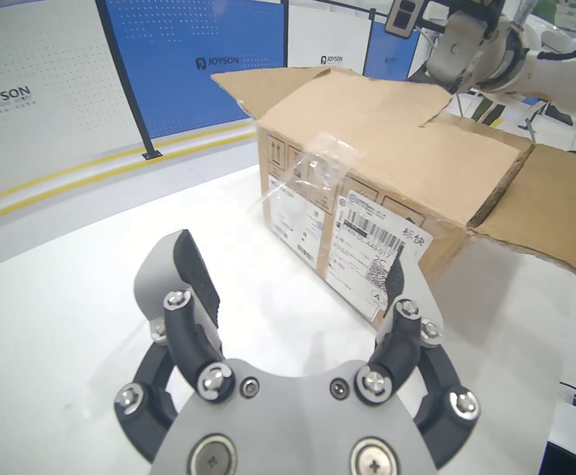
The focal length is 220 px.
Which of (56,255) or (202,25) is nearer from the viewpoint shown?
(56,255)

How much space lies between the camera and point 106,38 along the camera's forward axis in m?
1.19

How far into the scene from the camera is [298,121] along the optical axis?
216 mm

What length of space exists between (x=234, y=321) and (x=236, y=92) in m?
0.28

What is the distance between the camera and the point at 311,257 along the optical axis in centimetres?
27.2

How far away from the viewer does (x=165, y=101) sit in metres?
1.60

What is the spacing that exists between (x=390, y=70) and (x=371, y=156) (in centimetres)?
408.9

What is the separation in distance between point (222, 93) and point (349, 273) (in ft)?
7.19

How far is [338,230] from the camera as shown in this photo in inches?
8.28

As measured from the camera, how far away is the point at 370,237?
18.4cm

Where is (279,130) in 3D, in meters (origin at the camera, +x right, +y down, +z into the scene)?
(-0.012, -0.107, 0.214)

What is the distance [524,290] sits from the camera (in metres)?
0.29

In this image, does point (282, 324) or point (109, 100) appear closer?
point (282, 324)

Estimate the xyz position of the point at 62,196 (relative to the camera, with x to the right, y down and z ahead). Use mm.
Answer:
(-1574, -279, 1375)

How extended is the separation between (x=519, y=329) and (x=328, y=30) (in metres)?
3.01

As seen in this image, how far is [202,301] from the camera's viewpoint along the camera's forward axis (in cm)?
9.3

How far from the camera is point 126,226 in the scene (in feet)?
1.15

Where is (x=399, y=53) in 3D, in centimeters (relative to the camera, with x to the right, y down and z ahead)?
(159.8, -274.2, 302.5)

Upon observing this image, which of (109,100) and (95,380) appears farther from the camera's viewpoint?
(109,100)

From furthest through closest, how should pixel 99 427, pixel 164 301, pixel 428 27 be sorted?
1. pixel 428 27
2. pixel 99 427
3. pixel 164 301

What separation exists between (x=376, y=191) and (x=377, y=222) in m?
0.03

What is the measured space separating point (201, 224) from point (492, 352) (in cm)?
43.4

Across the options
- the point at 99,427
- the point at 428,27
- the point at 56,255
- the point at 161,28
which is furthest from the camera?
the point at 161,28
